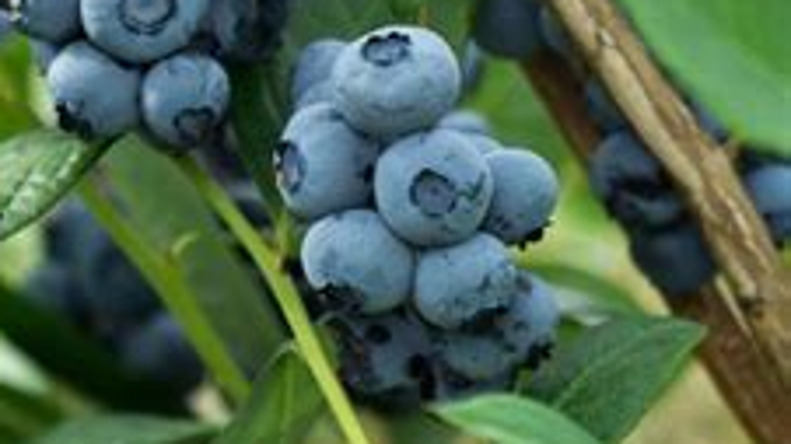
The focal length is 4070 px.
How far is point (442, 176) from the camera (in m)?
0.50
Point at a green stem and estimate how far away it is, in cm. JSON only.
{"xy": [327, 382], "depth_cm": 52.1}
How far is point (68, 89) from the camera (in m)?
0.52
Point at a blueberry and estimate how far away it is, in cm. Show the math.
Location: (397, 82)
Edges: (337, 92), (460, 68)
Apparent size = sqrt((460 - 337)**2 + (92 - 68)**2) = 125 px
Actual size ~ 1.5 cm
Depth = focal length * actual size / apparent size = 4070 * 1.5 / 125 = 48.8 cm
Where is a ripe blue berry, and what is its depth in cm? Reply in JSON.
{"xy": [145, 1], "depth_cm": 51.1}
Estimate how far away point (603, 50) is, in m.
0.54
